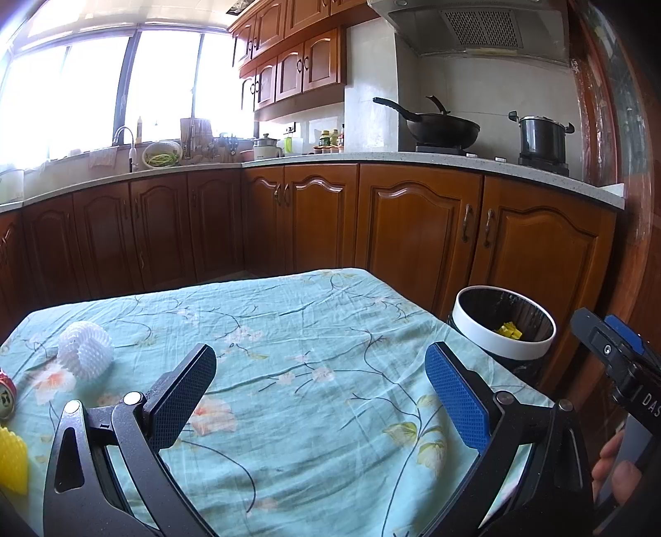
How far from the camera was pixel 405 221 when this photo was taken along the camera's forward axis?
0.79m

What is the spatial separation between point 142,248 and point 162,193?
1.062ft

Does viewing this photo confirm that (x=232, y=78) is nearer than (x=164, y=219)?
No

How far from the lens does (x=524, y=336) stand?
1.182ft

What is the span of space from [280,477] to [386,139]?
124.4 cm

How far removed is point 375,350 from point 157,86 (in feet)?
7.66

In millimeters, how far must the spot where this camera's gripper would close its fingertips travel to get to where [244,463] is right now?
137

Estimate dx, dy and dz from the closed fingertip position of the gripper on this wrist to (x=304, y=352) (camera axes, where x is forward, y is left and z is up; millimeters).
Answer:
(174, 17, -65)

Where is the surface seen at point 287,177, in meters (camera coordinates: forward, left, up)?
(1.168, 0.149, 0.456)

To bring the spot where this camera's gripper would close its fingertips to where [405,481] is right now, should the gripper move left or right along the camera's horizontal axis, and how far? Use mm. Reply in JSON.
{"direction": "right", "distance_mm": 67}

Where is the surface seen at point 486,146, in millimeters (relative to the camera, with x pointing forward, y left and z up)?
(921, -807, 604)

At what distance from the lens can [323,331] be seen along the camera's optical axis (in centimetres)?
35.2

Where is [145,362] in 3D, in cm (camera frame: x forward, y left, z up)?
(25.2, 21.8, -11.5)

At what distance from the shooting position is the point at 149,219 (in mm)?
1158

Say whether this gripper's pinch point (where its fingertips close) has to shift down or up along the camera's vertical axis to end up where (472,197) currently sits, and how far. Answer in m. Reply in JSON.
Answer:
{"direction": "up", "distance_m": 0.245}

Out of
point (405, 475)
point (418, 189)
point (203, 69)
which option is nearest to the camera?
point (405, 475)

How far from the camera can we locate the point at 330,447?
0.587 feet

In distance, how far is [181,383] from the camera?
0.08 meters

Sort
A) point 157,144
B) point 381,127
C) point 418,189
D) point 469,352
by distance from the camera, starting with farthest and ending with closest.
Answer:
point 157,144 > point 381,127 > point 418,189 > point 469,352

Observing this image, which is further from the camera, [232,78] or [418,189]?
[232,78]

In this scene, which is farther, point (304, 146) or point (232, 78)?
point (232, 78)

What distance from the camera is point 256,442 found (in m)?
0.18

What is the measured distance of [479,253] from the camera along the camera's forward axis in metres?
0.64

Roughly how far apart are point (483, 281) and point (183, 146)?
188.5 cm

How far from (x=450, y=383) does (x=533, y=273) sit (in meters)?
0.71

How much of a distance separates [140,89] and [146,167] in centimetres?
79.5

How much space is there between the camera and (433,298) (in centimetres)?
78.6
